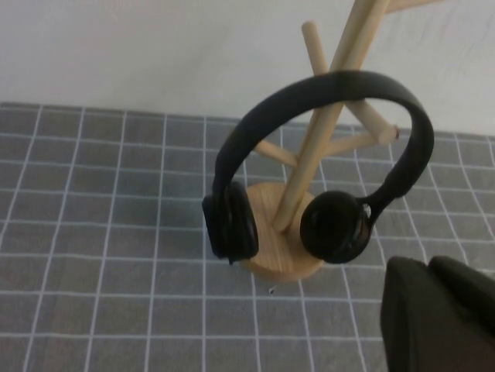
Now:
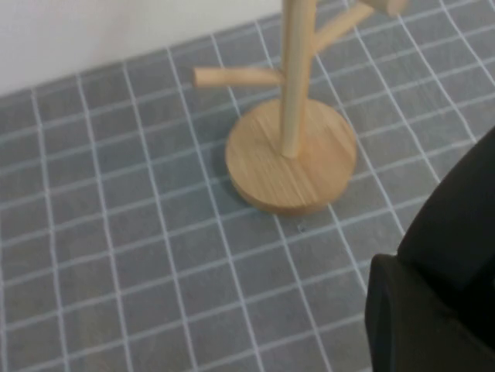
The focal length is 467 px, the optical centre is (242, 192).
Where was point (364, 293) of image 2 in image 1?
[309, 362]
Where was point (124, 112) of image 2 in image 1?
[153, 153]
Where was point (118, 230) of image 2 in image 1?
[116, 243]
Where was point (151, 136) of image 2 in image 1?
[169, 177]
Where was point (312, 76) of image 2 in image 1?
[313, 176]
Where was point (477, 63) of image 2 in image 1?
[444, 213]
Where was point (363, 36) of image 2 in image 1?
[359, 162]
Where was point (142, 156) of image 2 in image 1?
[156, 191]
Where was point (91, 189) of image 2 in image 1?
[105, 202]
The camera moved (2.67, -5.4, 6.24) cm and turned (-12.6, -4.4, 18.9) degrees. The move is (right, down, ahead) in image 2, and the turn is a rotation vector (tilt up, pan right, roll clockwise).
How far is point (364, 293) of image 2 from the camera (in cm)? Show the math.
Match in image 1: (309, 362)
Lens distortion: small
Without the rotation = (309, 362) rotated by (12.6, 4.4, -18.9) degrees = (375, 221)
Shift in y = 221 − 293 = -72 px
Pixels from centre = 221 − 192 = 29 px
Depth = (focal length × move down − pixels from centre × move ahead) ÷ shift = (467 × (-5.4) − 29 × 6.24) ÷ (-72) = (-2521.8 − 180.96) ÷ (-72) = -2702.76 ÷ (-72) = 37.5 cm
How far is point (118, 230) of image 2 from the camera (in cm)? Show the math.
Match in image 1: (116, 243)
Lens distortion: small
Without the rotation = (116, 243) rotated by (12.6, 4.4, -18.9) degrees = (160, 173)
Shift in y = 173 − 230 = -57 px
Pixels from centre = 173 − 192 = -19 px
Depth = (focal length × move down − pixels from centre × move ahead) ÷ shift = (467 × (-5.4) − (-19) × 6.24) ÷ (-57) = (-2521.8 − (-118.56)) ÷ (-57) = -2403.24 ÷ (-57) = 42.2 cm
